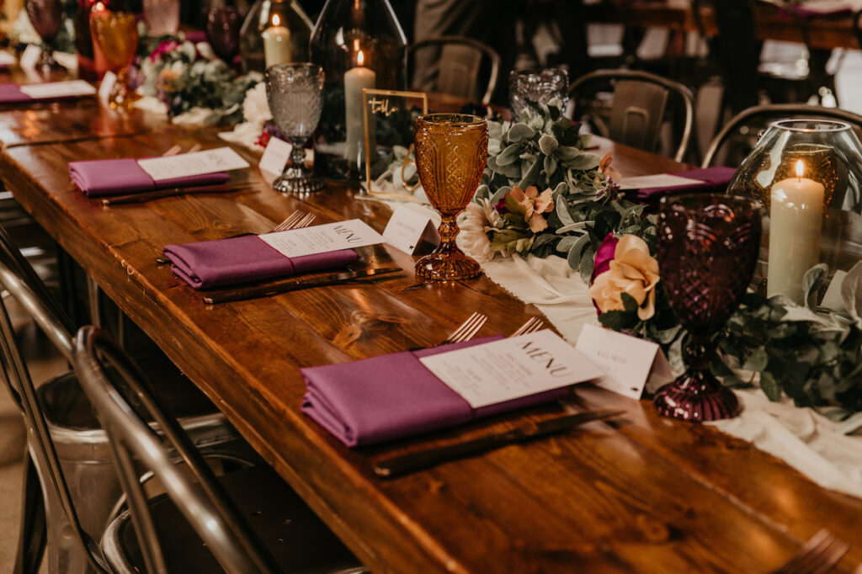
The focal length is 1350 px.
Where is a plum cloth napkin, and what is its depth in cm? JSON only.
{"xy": [395, 397], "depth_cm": 102.0}
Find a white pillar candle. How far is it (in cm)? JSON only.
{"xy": [794, 232], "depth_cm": 113.1}
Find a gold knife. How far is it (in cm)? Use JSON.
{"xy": [485, 443], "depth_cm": 100.0}
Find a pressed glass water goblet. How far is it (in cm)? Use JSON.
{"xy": [704, 289], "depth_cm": 100.0}
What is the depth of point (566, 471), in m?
0.975
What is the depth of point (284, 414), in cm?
105.1
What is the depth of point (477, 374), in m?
1.069
